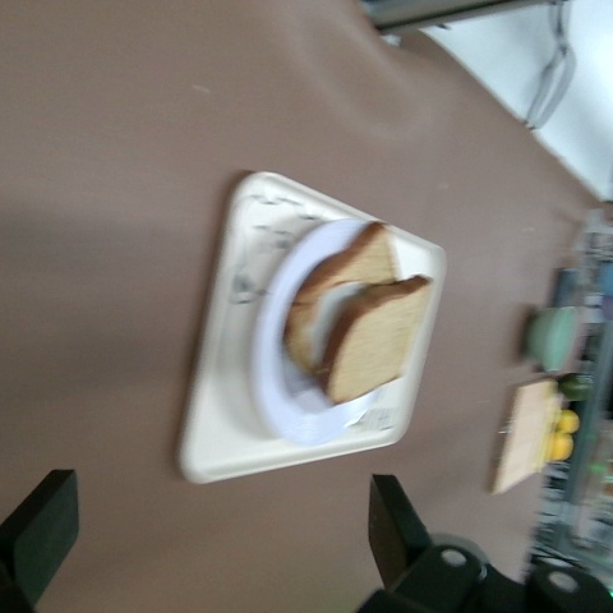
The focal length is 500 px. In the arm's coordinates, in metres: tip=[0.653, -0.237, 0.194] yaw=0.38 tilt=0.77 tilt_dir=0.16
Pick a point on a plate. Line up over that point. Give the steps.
Plate: pixel (298, 414)
Going straight down, the gripper lands at: (16, 360)
Gap right in the image ≈ 0.260 m
Gap up in the image ≈ -0.124 m
Image right, in the arm's axes = (cos(yaw), sin(yaw)) = (cos(0.38), sin(0.38)) = (0.929, 0.371)
Image up, in the arm's axes = (-sin(yaw), cos(yaw)) = (-0.371, 0.929)
Move = gap right × image right + gap up × image up = 0.260 × (0.929, 0.371) + (-0.124) × (-0.371, 0.929) = (0.288, -0.019) m
New position = tip + move = (0.653, -0.237) + (0.288, -0.019) = (0.941, -0.256) m
Distance to move = √(0.288² + (-0.019)²) = 0.289 m
Lined up before moving (within 0.02 m)? 0.289 ≥ 0.02, so no
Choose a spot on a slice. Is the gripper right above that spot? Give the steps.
Slice: pixel (372, 337)
Going straight down, the gripper lands at: (16, 360)
Gap right in the image ≈ 0.289 m
Gap up in the image ≈ -0.035 m, after correcting for the viewing angle (in raw pixels, the point is above the landing spot)
Image right, in the arm's axes = (cos(yaw), sin(yaw)) = (cos(0.38), sin(0.38)) = (0.929, 0.371)
Image up, in the arm's axes = (-sin(yaw), cos(yaw)) = (-0.371, 0.929)
Move = gap right × image right + gap up × image up = 0.289 × (0.929, 0.371) + (-0.035) × (-0.371, 0.929) = (0.281, 0.075) m
New position = tip + move = (0.653, -0.237) + (0.281, 0.075) = (0.934, -0.162) m
Distance to move = √(0.281² + 0.075²) = 0.291 m
Lined up (within 0.02 m)? 0.291 ≥ 0.02, so no
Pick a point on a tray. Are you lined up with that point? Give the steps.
Tray: pixel (227, 443)
Going straight down, the gripper lands at: (16, 360)
Gap right in the image ≈ 0.169 m
Gap up in the image ≈ -0.122 m
Image right, in the arm's axes = (cos(yaw), sin(yaw)) = (cos(0.38), sin(0.38)) = (0.929, 0.371)
Image up, in the arm's axes = (-sin(yaw), cos(yaw)) = (-0.371, 0.929)
Move = gap right × image right + gap up × image up = 0.169 × (0.929, 0.371) + (-0.122) × (-0.371, 0.929) = (0.202, -0.051) m
New position = tip + move = (0.653, -0.237) + (0.202, -0.051) = (0.855, -0.288) m
Distance to move = √(0.202² + (-0.051)²) = 0.208 m
Lined up (within 0.02 m)? 0.208 ≥ 0.02, so no
